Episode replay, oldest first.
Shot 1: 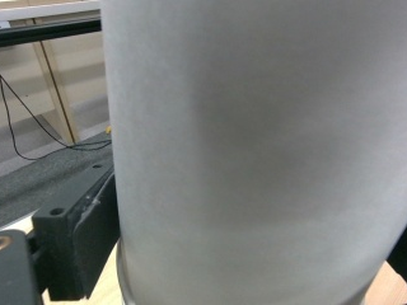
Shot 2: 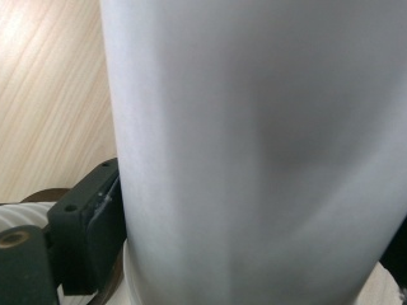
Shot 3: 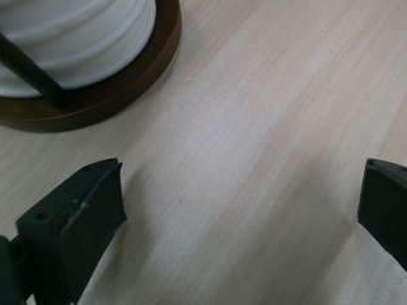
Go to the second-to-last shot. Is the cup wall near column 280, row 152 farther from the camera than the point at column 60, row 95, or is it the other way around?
point at column 60, row 95
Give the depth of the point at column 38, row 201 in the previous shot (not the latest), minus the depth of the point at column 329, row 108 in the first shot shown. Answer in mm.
181
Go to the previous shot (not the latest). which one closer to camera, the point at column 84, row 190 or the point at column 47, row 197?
point at column 84, row 190
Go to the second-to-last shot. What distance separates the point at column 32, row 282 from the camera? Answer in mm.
48
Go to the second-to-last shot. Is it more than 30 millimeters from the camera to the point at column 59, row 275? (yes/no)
Yes.
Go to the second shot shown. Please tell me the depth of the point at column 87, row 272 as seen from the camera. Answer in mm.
64
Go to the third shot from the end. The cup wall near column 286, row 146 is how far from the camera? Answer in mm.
44
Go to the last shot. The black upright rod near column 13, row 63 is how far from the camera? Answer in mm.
81
